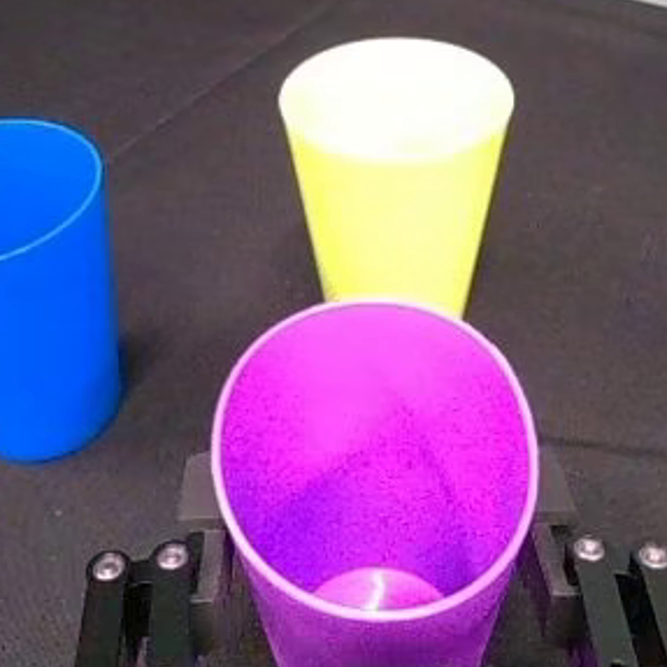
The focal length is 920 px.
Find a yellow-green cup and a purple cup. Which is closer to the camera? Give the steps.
Yellow-green cup: pixel (393, 122), depth ≈ 28.7 cm
Purple cup: pixel (375, 435), depth ≈ 19.0 cm
Depths: 19.0 < 28.7
Answer: purple cup
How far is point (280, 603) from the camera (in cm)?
15.3
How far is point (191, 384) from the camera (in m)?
0.279
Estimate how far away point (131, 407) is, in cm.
27.4
